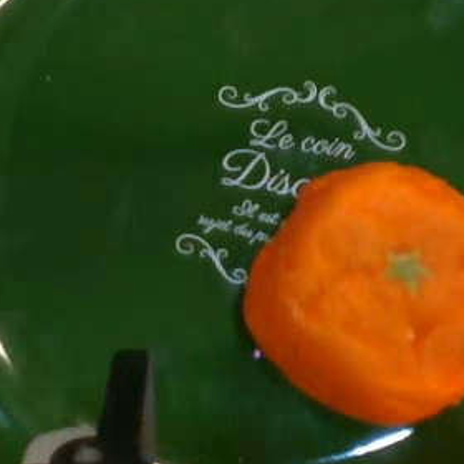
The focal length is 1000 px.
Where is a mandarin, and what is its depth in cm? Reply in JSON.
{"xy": [386, 292], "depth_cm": 22.8}
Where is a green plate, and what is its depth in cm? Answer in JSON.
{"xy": [37, 136], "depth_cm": 28.0}
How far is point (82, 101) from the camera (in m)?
0.283
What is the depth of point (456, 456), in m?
0.263
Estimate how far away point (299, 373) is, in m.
0.250
